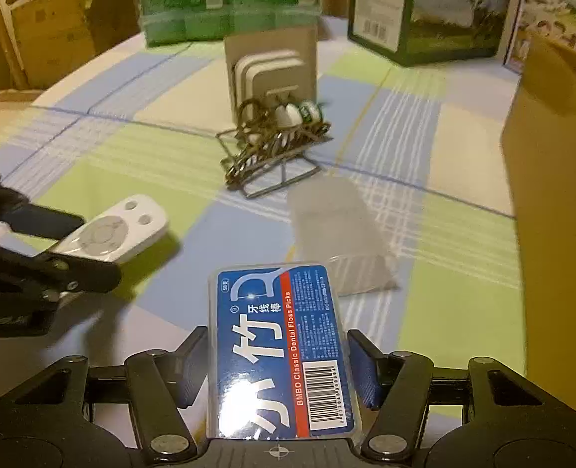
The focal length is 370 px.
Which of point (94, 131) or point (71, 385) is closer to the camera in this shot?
point (71, 385)

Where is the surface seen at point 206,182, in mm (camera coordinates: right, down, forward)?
(-62, -39, 278)

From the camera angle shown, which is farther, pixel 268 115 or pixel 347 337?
pixel 268 115

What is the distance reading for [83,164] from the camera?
0.294 m

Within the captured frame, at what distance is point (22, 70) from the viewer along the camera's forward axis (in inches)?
40.82

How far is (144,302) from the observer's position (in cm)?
20.1

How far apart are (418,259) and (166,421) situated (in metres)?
0.200

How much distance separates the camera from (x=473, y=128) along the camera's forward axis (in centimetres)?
35.4

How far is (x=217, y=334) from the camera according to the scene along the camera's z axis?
12.5 cm

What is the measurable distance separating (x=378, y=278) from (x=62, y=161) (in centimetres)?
29.3

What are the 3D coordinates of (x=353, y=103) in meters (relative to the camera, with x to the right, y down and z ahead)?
(0.069, -0.138, 0.371)

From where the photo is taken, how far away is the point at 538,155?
224 mm

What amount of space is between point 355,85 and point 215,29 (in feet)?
0.786

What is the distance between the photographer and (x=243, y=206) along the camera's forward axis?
0.260 m

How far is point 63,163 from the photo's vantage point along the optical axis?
296 mm

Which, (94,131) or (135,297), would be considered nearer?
(135,297)

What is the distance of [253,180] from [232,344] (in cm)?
17.7

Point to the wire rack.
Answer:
(274,157)
